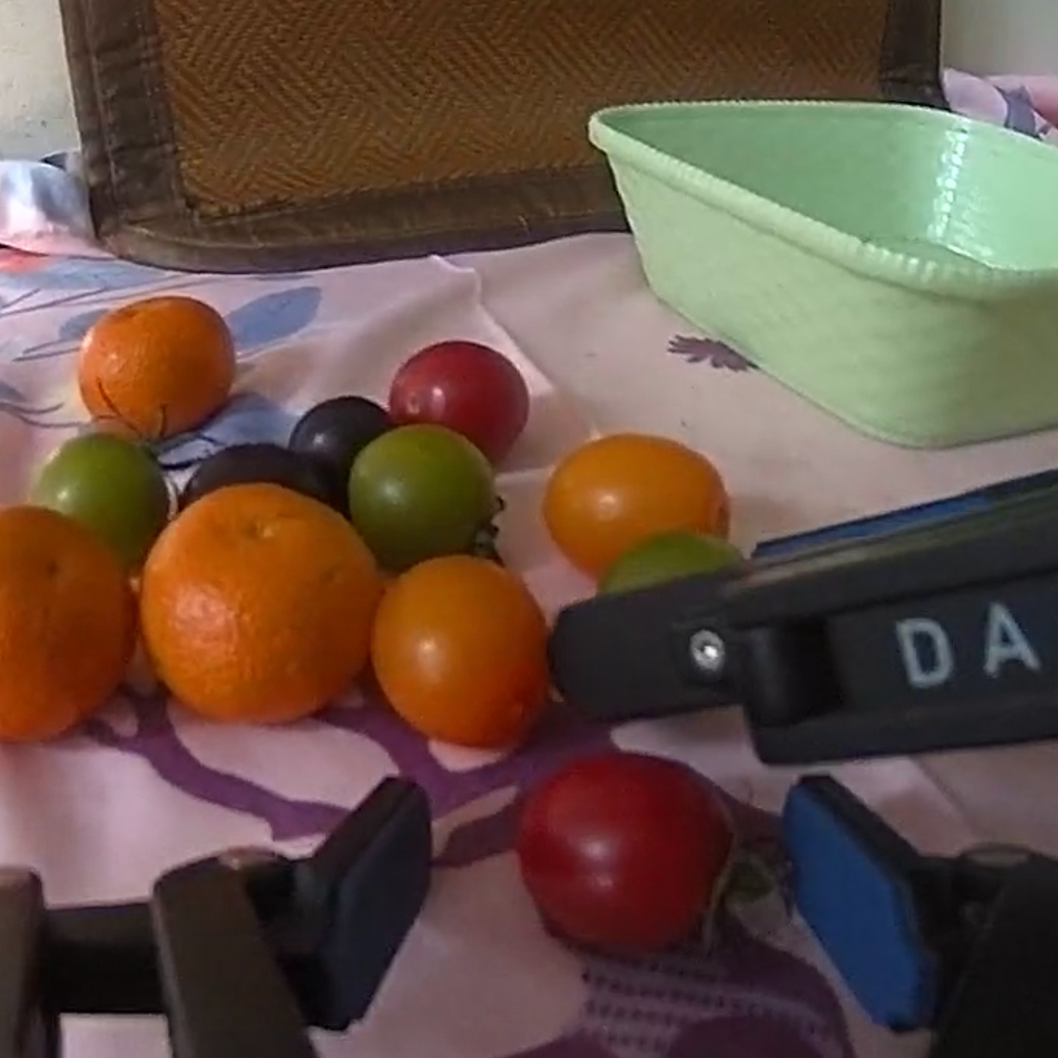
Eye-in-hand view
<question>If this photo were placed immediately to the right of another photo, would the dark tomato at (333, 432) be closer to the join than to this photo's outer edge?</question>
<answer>Yes</answer>
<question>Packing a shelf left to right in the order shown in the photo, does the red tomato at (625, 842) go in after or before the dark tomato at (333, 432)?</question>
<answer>After</answer>
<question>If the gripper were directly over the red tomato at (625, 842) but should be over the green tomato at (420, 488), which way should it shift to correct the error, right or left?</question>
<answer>Left</answer>
